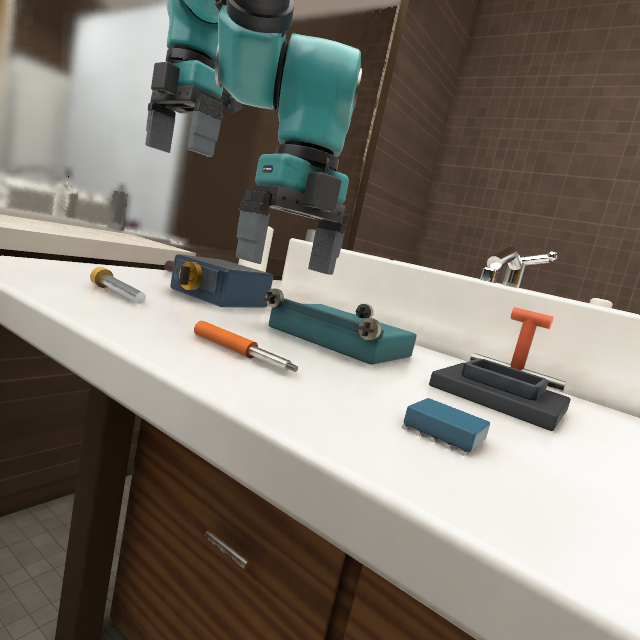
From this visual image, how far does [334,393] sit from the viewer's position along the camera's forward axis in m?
0.410

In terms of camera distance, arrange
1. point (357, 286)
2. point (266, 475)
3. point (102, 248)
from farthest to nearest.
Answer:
point (102, 248), point (357, 286), point (266, 475)

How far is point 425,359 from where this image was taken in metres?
0.648

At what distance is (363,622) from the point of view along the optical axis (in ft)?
2.167

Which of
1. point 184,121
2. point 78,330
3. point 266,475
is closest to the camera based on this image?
point 266,475

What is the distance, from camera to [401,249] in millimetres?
2920

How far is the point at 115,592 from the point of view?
3.361ft

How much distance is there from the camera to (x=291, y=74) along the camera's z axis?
45.5 centimetres

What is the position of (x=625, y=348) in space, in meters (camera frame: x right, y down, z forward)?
(0.392, 0.037, 0.586)

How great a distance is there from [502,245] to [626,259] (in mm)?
640

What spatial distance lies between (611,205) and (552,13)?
1.167 meters

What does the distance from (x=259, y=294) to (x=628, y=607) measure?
623 millimetres

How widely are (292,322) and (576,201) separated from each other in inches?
99.31

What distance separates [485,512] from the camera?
0.852ft

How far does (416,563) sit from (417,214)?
2904mm

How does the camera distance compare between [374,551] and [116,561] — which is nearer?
[374,551]

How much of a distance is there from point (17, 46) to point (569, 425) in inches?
52.21

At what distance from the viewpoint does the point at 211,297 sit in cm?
70.3

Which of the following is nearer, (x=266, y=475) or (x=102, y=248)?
(x=266, y=475)

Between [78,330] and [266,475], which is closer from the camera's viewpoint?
[266,475]

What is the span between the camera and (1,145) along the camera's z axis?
3.498 feet

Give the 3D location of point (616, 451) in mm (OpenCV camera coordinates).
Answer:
(275, 122, 422)

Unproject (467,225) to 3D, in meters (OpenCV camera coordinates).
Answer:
(0.935, -0.599, 2.892)
